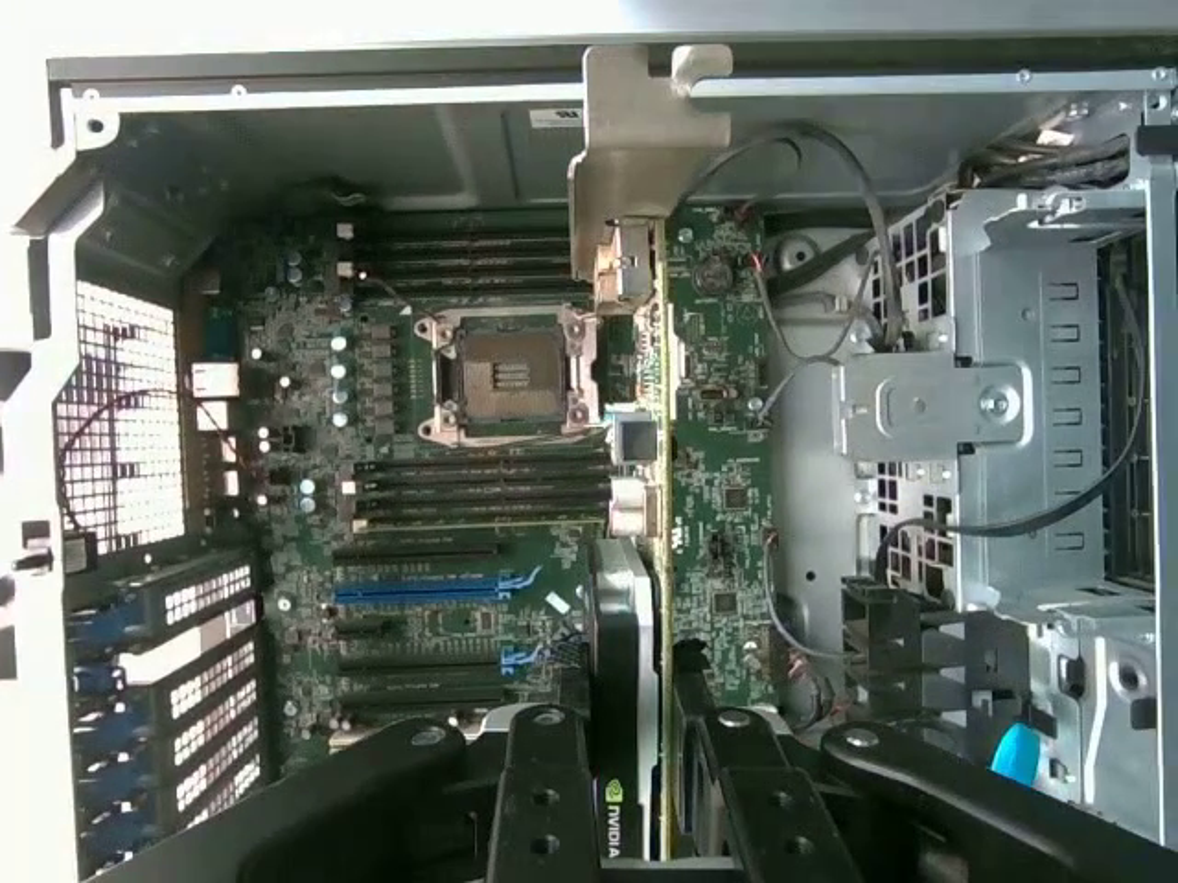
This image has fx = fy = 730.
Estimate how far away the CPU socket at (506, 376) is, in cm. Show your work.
Physical size ~ 8.6 cm
Opposite edges: (432, 378), (589, 374)
Size in pixels = sqrt((589 - 432)**2 + (378 - 374)**2) = 157 px
Depth = focal length * physical size / size in pixels = 730 * 8.6 / 157 = 40.0 cm
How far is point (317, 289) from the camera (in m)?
0.397
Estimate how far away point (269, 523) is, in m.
0.399
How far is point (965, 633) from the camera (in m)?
0.332
